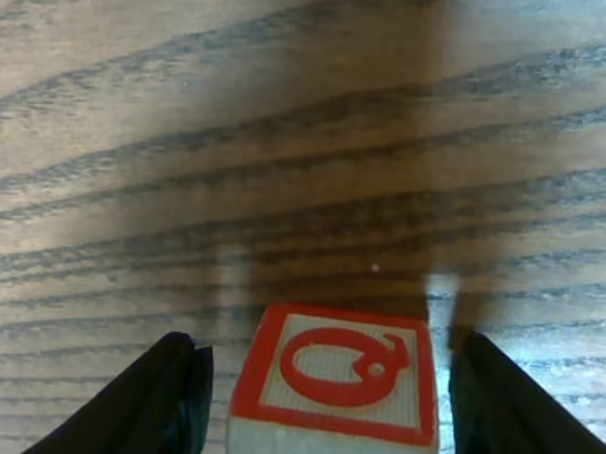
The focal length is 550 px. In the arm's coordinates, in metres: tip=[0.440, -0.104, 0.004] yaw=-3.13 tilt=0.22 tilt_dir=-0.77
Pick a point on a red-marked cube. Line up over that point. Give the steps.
Red-marked cube: at (332, 376)
Where the gripper would land: (306, 364)
Error right in the image ~ 0.006 m
Error up in the image ~ 0.007 m (measured parallel to the ground, though from here the point appears below the landing spot)
Image right, in the arm's axes = (cos(yaw), sin(yaw)) = (cos(-3.13), sin(-3.13)) = (-1.000, -0.012)
Image up, in the arm's axes = (-sin(yaw), cos(yaw)) = (0.012, -1.000)
Move = error right * image right + error up * image up = 0.006 * (-1.000, -0.012) + 0.007 * (0.012, -1.000) = (-0.006, -0.007) m
New position = tip + move = (0.440, -0.104) + (-0.006, -0.007) = (0.434, -0.111) m
Distance to move = sqrt((-0.006)**2 + (-0.007)**2) = 0.009 m
Already lined up (within 0.02 m)? 0.009 < 0.02, so yes
